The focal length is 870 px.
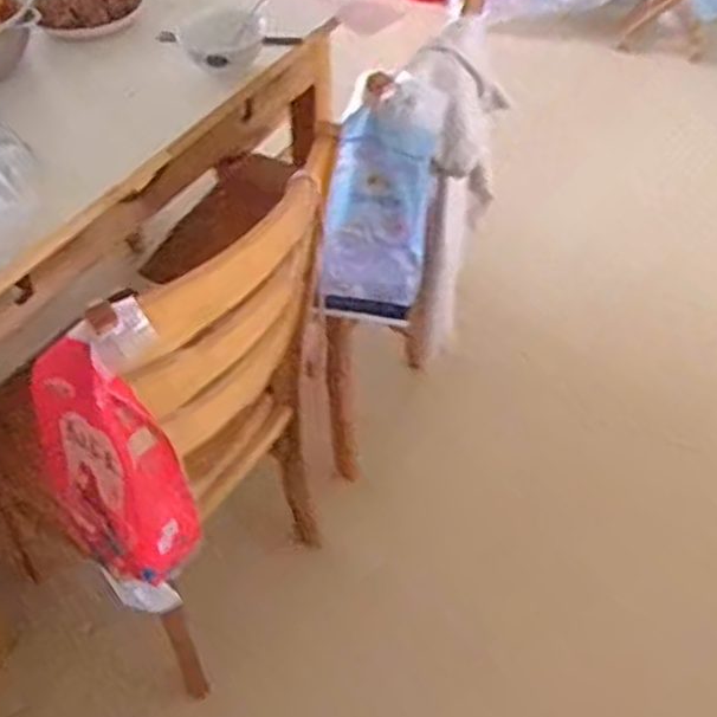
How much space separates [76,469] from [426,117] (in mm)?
629

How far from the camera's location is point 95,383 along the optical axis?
819 mm

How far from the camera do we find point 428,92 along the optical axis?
3.700 ft

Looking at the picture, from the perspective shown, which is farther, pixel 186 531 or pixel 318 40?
pixel 318 40

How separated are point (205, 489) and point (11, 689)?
545 millimetres

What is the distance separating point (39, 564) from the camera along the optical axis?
140.8 cm

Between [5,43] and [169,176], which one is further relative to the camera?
[169,176]

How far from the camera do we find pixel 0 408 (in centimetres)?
137.1

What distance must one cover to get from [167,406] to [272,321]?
0.18m

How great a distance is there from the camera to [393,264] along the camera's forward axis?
1.23 m

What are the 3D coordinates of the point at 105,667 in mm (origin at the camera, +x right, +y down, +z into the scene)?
(-430, 525, 1476)

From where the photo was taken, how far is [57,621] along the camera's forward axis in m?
1.44

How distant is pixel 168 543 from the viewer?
95.2 cm

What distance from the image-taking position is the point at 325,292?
1255 mm

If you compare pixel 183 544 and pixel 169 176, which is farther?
pixel 169 176

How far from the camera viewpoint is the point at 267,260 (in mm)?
953

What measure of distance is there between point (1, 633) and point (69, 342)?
0.82 metres

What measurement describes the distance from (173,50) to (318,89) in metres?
0.38

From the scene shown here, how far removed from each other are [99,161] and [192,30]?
27.4 cm

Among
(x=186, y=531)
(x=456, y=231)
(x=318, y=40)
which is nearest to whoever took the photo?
(x=186, y=531)

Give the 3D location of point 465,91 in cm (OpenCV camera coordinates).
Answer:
(14.2, -35.5, 115.6)

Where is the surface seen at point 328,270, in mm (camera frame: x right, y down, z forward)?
(-44, -126, 1239)

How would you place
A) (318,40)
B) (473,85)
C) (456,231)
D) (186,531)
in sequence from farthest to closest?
(318,40) → (456,231) → (473,85) → (186,531)
